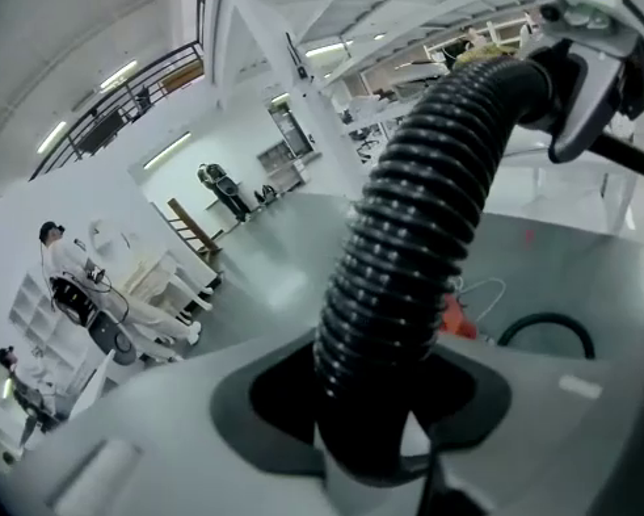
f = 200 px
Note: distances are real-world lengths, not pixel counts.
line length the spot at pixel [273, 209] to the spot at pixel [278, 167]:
1.74 meters
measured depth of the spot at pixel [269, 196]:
4.08 meters
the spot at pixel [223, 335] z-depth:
1.67 meters
